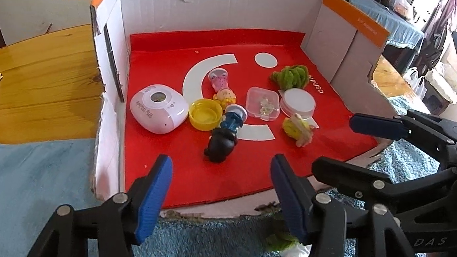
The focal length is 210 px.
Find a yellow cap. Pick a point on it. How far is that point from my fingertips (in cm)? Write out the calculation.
Where the fingertips would meet: pixel (220, 159), depth ≈ 13.1 cm
Yellow cap: pixel (206, 114), depth ≈ 19.0 cm
Forward = object depth − fingertip depth = 19.0 − 13.1 = 5.9 cm
Right of the fingertips ≈ -1.4 cm
Down from the fingertips ≈ -2.6 cm
Straight-line distance = √(forward² + right² + down²) = √(5.9² + (-1.4)² + (-2.6)²) = 6.6 cm
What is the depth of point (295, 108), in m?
0.20
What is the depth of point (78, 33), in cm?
28.7
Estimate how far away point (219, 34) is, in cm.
26.7
